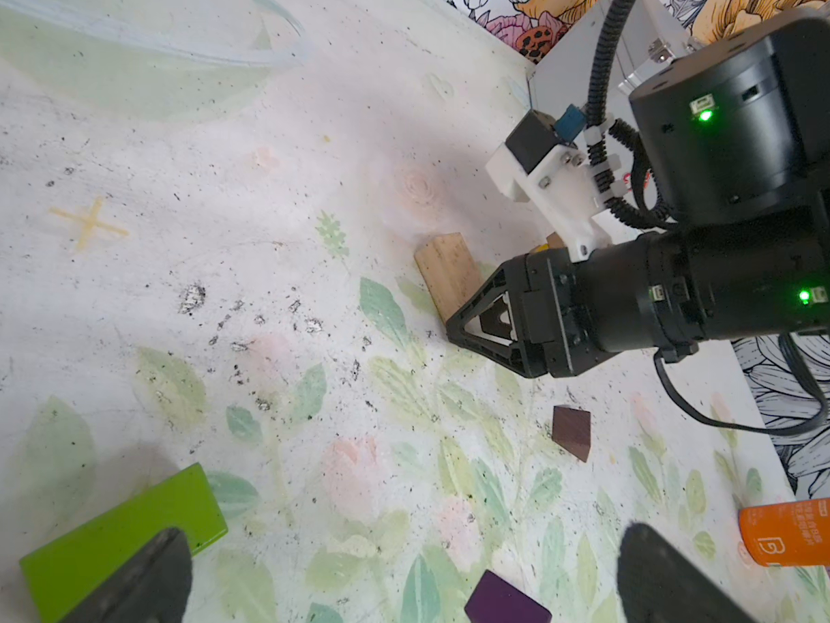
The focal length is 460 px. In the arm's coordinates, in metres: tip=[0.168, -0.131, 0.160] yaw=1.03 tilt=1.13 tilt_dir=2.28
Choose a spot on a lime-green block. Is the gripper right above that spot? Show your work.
Lime-green block: pixel (67, 568)
Spot straight below the gripper: (204, 586)
Offset right in the picture ~ -0.052 m
Offset up in the picture ~ 0.004 m
Picture right, in the arm's axes = (cos(yaw), sin(yaw)) = (cos(1.03), sin(1.03)) = (0.515, 0.857)
Picture up, in the arm's axes = (-sin(yaw), cos(yaw)) = (-0.857, 0.515)
Move = offset right * picture right + offset up * picture up = -0.052 * (0.515, 0.857) + 0.004 * (-0.857, 0.515) = (-0.030, -0.043) m
Target = tip + move = (0.168, -0.131) + (-0.030, -0.043) = (0.138, -0.174) m
Distance to move = sqrt((-0.030)**2 + (-0.043)**2) = 0.052 m
Lined up (within 0.02 m)? 0.052 >= 0.02, so no
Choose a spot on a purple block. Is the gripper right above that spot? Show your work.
Purple block: pixel (508, 619)
Spot straight below the gripper: (204, 586)
Offset right in the picture ~ 0.163 m
Offset up in the picture ~ -0.014 m
Picture right, in the arm's axes = (cos(yaw), sin(yaw)) = (cos(1.03), sin(1.03)) = (0.515, 0.857)
Picture up, in the arm's axes = (-sin(yaw), cos(yaw)) = (-0.857, 0.515)
Move = offset right * picture right + offset up * picture up = 0.163 * (0.515, 0.857) + (-0.014) * (-0.857, 0.515) = (0.096, 0.132) m
Target = tip + move = (0.168, -0.131) + (0.096, 0.132) = (0.264, 0.001) m
Distance to move = sqrt(0.096**2 + 0.132**2) = 0.163 m
Lined up (within 0.02 m)? 0.163 >= 0.02, so no
